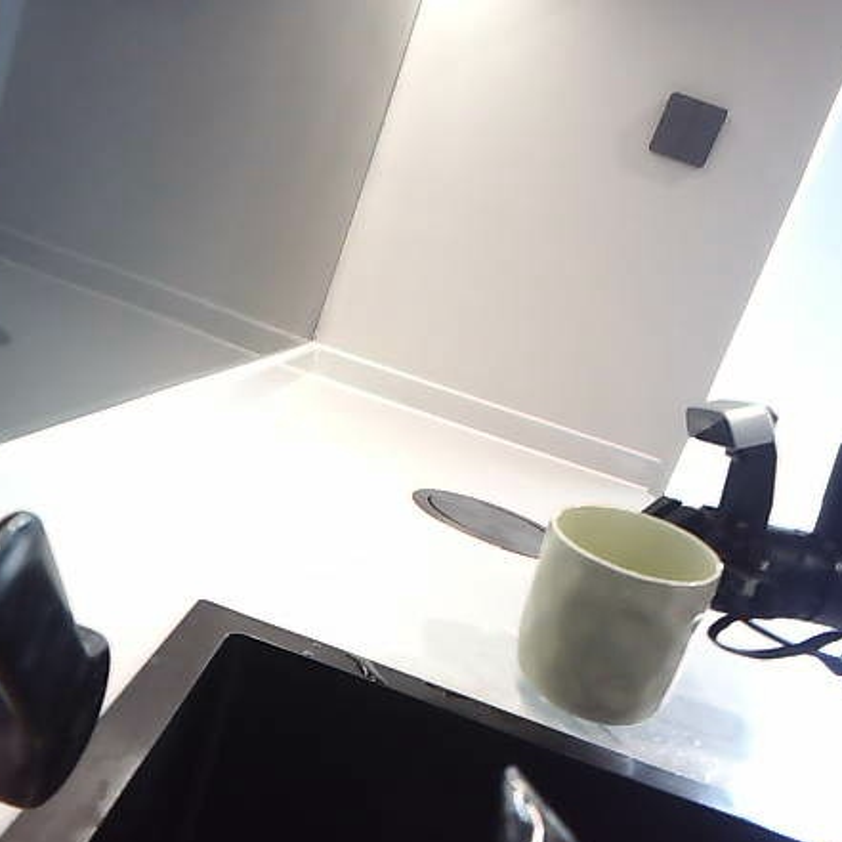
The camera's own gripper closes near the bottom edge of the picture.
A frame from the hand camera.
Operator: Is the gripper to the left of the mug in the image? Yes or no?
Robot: yes
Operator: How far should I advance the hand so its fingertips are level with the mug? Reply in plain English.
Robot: 11.4 inches in the pointing direction.
